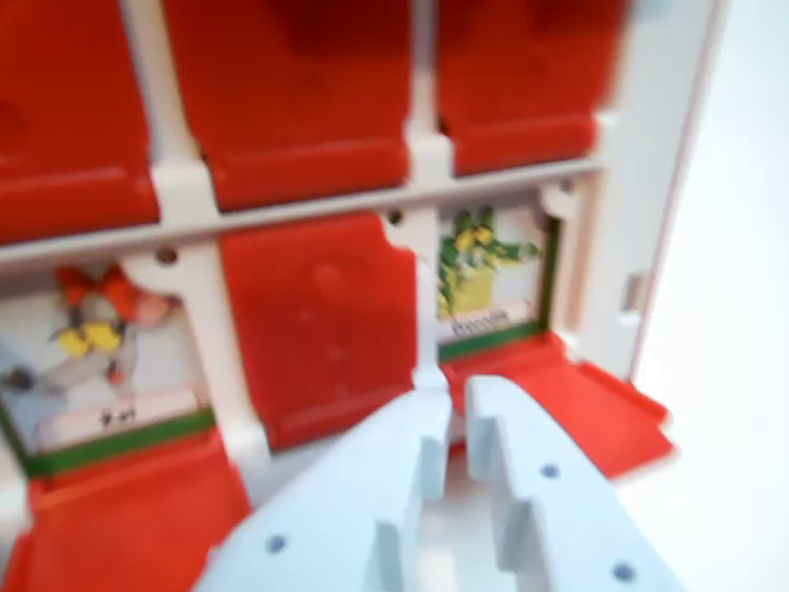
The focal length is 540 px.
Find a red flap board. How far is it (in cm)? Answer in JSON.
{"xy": [295, 72], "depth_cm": 6.1}
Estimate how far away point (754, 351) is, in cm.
14.3
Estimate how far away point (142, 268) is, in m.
0.066
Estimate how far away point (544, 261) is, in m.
0.101
